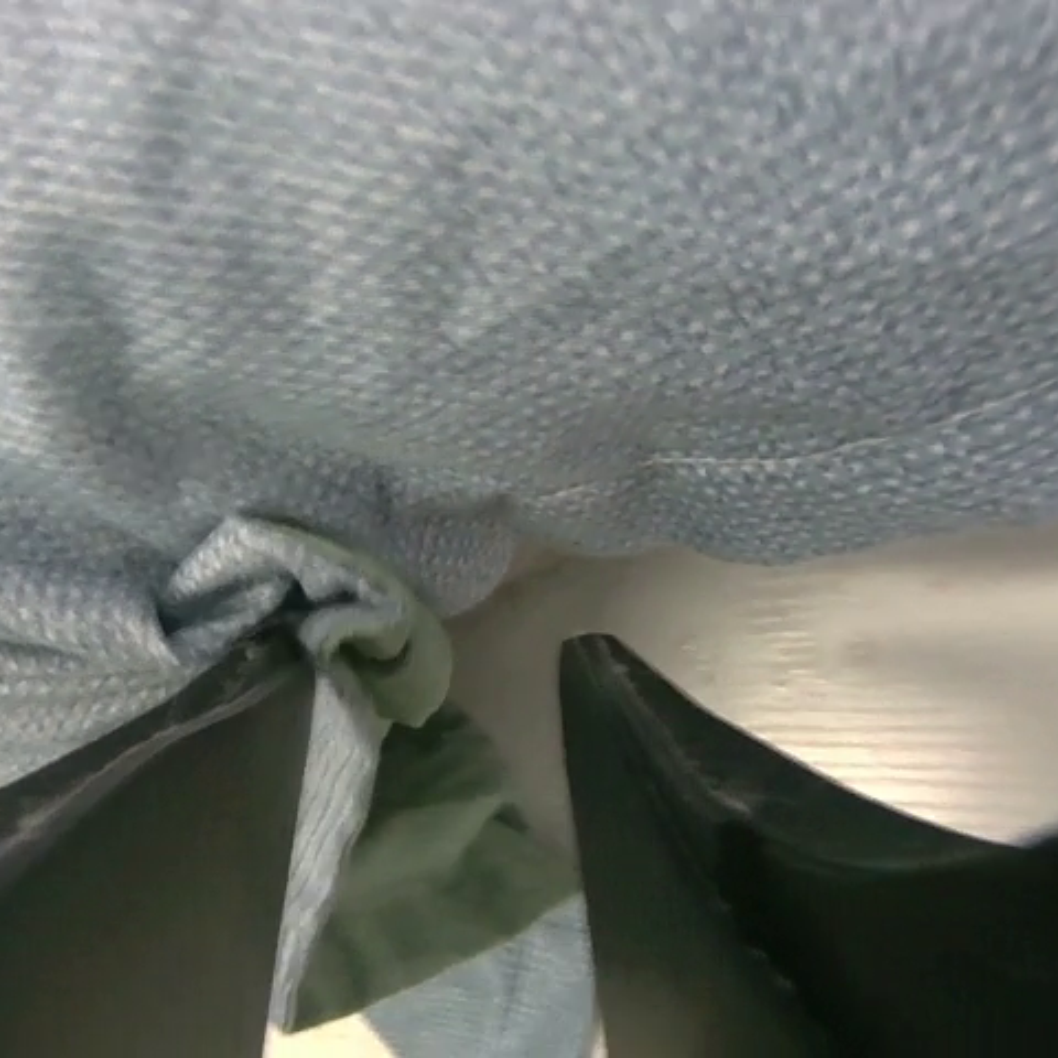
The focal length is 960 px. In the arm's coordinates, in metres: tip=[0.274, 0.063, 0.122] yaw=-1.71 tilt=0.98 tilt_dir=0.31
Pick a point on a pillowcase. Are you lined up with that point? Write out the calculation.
Pillowcase: pixel (395, 640)
Spot straight below the gripper: (674, 591)
Error right in the image ≈ -0.010 m
Error up in the image ≈ 0.000 m
Image right, in the arm's axes = (cos(yaw), sin(yaw)) = (cos(-1.71), sin(-1.71)) = (-0.139, -0.990)
Image up, in the arm's axes = (-sin(yaw), cos(yaw)) = (0.990, -0.139)
Move = error right × image right + error up × image up = -0.010 × (-0.139, -0.990) + 0.000 × (0.990, -0.139) = (0.001, 0.010) m
New position = tip + move = (0.274, 0.063) + (0.001, 0.010) = (0.275, 0.073) m
Distance to move = √(0.001² + 0.010²) = 0.010 m
Lined up (within 0.02 m)? 0.010 < 0.02, so yes
